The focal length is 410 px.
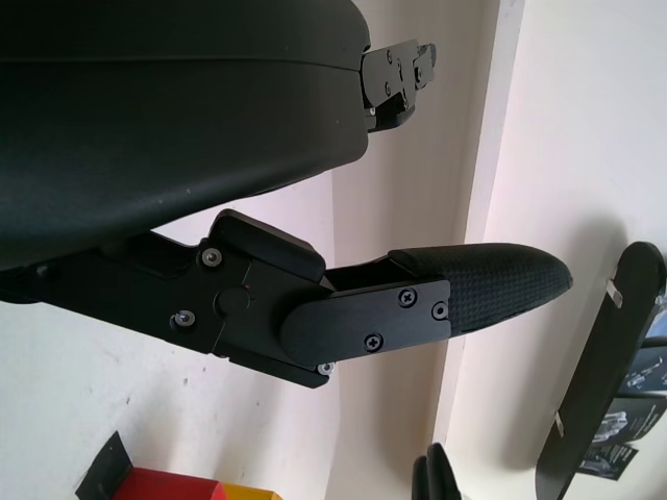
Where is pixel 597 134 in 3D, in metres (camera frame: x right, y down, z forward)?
(0.317, -0.135, 0.482)

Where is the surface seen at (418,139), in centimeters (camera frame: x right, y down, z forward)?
(11.5, -14.4, 53.8)

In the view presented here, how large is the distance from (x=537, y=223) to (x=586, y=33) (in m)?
0.227

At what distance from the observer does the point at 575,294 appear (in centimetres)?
58.9

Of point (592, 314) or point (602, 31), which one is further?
point (592, 314)

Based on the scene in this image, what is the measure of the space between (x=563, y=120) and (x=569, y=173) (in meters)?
0.069

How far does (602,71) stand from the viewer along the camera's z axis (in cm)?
45.1

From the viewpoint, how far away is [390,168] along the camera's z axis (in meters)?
0.572

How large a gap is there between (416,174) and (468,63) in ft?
0.500

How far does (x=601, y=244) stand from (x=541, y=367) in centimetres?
23.4

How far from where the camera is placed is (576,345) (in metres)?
0.632

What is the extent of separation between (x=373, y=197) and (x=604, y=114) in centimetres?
29.9

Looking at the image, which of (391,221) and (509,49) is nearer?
(509,49)

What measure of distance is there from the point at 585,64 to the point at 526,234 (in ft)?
0.709

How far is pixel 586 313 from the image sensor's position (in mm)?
601

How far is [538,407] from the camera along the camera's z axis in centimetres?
70.9

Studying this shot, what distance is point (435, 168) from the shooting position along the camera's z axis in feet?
1.804

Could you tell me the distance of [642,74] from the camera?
44.6 centimetres

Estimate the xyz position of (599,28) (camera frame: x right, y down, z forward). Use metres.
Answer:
(0.286, -0.235, 0.433)

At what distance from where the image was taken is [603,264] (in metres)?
0.559
